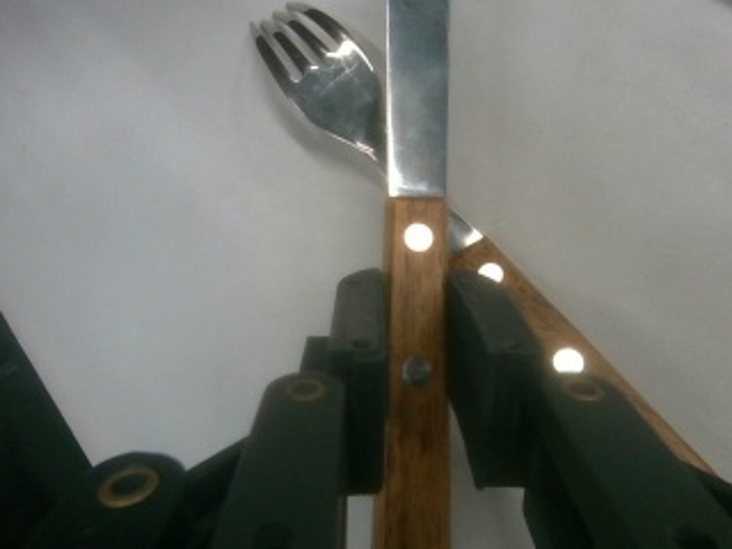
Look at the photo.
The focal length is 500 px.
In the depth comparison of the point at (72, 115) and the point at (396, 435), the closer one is the point at (396, 435).
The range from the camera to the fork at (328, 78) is 14 cm.
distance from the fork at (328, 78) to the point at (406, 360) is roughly 9 cm
